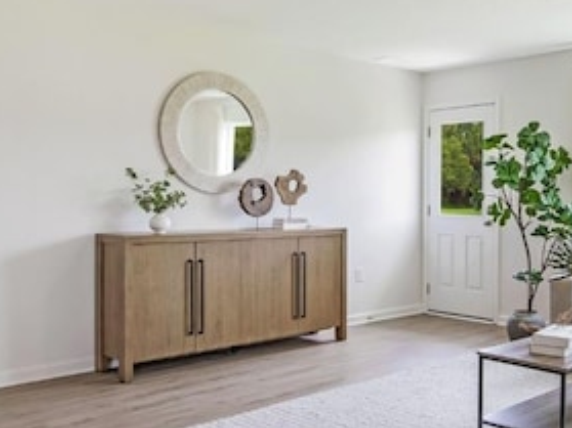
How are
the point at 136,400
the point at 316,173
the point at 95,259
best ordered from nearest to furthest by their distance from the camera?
the point at 136,400
the point at 95,259
the point at 316,173

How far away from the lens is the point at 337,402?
3.83m

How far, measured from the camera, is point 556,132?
5550 mm

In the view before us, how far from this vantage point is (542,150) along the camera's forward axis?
504 centimetres

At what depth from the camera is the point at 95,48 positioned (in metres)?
4.81

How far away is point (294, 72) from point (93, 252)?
2138 mm

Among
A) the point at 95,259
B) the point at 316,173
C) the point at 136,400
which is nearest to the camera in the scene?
the point at 136,400

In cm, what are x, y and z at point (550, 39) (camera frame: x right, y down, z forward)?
(203, -135, 517)

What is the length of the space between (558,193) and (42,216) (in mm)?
3630

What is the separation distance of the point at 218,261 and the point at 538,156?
2.44 meters

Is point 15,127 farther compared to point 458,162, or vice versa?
point 458,162

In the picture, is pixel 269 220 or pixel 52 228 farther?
pixel 269 220

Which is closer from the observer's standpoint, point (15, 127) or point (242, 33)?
point (15, 127)

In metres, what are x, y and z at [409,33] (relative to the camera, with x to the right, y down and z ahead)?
(0.92, -1.34, 5.17)

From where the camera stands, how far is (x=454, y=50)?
18.6 ft

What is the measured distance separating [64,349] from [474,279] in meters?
3.43

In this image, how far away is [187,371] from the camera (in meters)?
4.69

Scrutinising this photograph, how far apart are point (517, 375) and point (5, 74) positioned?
3.54m

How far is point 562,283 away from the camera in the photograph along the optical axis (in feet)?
14.3

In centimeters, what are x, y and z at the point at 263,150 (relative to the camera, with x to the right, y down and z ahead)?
(-16, -49, 560)

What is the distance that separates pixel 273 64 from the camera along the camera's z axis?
567cm

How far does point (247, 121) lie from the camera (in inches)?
217

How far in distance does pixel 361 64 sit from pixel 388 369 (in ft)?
9.63
